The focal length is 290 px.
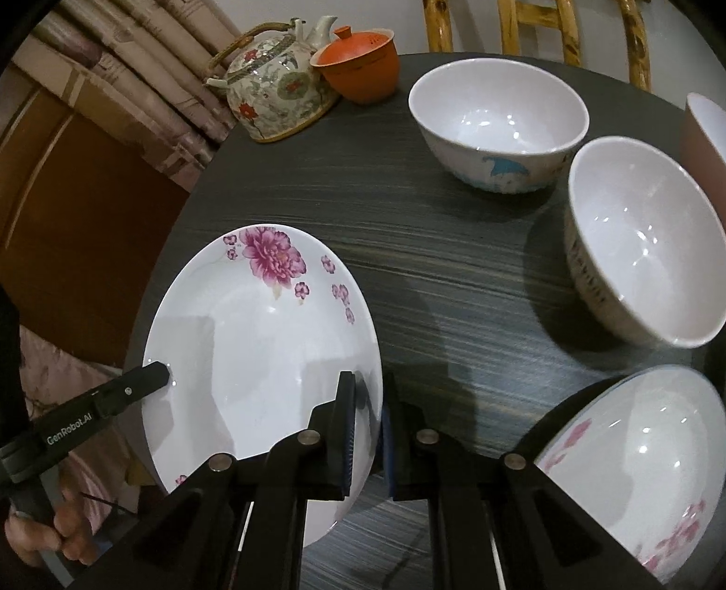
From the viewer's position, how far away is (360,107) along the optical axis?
0.261m

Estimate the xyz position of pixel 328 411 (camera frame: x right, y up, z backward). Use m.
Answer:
(-0.012, -0.040, -0.093)

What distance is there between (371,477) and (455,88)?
26.3 centimetres

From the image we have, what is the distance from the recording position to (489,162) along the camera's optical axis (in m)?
0.126

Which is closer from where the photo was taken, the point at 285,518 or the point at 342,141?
the point at 285,518

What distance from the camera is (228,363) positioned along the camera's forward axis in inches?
6.93

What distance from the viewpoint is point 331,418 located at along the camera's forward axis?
8.7 centimetres

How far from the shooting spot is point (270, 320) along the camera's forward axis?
171 millimetres

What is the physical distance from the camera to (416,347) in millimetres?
162

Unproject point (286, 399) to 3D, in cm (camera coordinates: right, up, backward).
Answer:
(-4.4, -6.0, -15.6)

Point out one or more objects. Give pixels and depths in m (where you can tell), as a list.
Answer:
- blue-patterned bowl [498,120]: 0.173 m
- lettered bowl [646,242]

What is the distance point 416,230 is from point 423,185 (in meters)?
0.039

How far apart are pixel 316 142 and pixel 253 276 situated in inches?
6.57

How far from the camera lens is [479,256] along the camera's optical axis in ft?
0.543

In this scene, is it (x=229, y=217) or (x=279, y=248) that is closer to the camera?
(x=279, y=248)

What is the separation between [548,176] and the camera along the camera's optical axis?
0.126m

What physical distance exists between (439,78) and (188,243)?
11.89 inches

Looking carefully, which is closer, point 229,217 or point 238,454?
point 238,454
